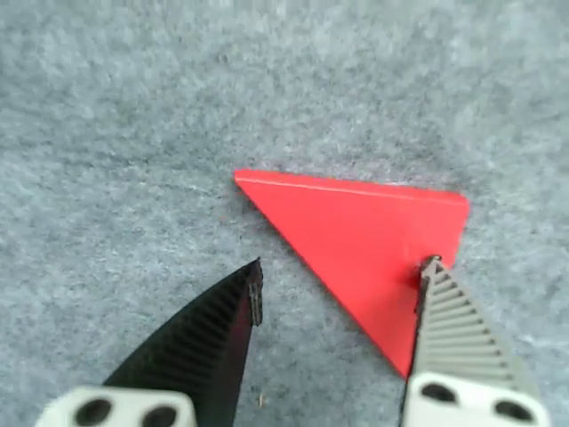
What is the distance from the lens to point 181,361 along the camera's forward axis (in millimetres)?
88

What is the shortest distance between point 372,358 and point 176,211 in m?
0.08

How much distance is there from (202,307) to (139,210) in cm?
3.8

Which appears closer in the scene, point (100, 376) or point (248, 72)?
point (248, 72)

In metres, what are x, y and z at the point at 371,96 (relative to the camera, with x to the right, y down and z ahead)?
(0.023, -0.031, 0.106)

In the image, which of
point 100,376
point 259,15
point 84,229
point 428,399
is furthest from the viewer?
point 100,376

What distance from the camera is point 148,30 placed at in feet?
0.34

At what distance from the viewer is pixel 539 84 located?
0.10 m

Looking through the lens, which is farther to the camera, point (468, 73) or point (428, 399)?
point (468, 73)

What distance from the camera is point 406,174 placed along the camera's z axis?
114mm

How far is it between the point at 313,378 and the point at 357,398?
18 millimetres

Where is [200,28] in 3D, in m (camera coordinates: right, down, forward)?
(-0.021, -0.047, 0.102)

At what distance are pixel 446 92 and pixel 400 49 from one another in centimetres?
1.7

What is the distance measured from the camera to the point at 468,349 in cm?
8.4

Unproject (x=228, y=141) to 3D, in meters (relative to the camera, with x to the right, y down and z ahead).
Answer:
(-0.015, -0.020, 0.111)

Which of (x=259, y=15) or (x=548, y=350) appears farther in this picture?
(x=548, y=350)

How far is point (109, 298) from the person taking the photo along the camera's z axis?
5.25 inches

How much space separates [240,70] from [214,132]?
1.8cm

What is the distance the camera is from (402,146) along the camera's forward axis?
4.37 inches

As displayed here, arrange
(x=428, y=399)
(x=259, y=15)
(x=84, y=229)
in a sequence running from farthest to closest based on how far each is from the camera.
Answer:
(x=84, y=229) > (x=259, y=15) > (x=428, y=399)

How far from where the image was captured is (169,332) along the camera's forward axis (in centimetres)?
9.5

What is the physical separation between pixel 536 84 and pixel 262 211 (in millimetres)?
79

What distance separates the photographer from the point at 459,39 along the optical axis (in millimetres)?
101
